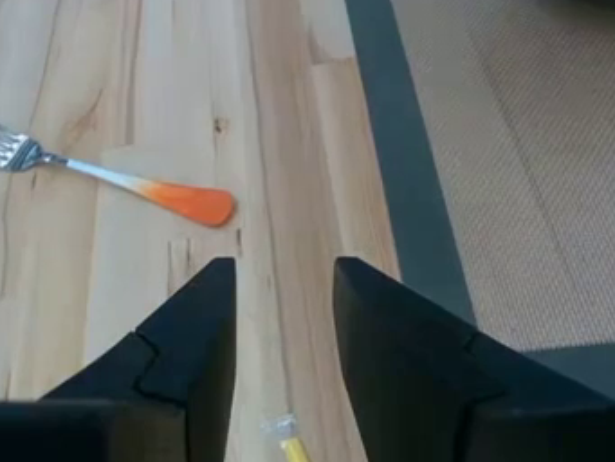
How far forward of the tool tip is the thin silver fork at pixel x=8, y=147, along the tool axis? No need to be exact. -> I'd say 28 cm.
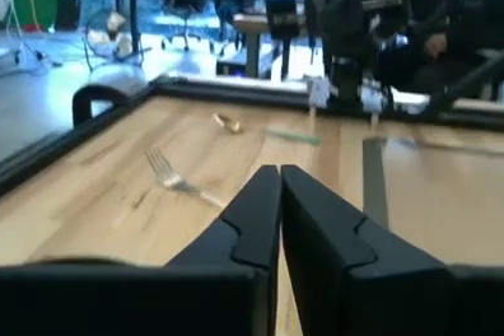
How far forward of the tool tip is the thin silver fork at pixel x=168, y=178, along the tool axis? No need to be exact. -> I'd say 36 cm.
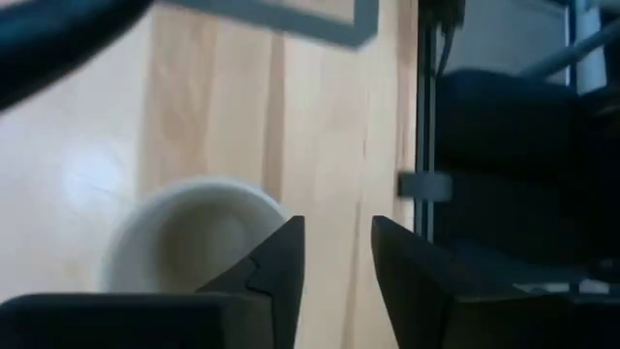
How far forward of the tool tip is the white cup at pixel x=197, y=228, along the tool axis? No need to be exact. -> I'd say 12 cm.
